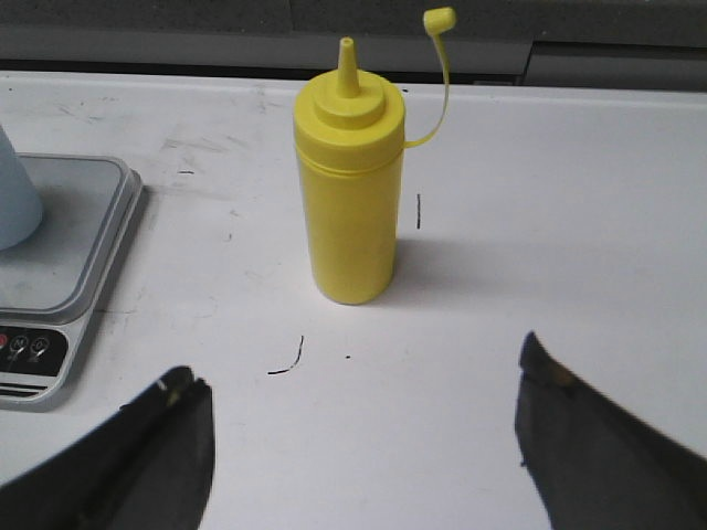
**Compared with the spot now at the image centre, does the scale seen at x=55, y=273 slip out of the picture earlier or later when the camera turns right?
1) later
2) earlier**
2)

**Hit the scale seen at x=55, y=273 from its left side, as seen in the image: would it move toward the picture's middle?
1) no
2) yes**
2)

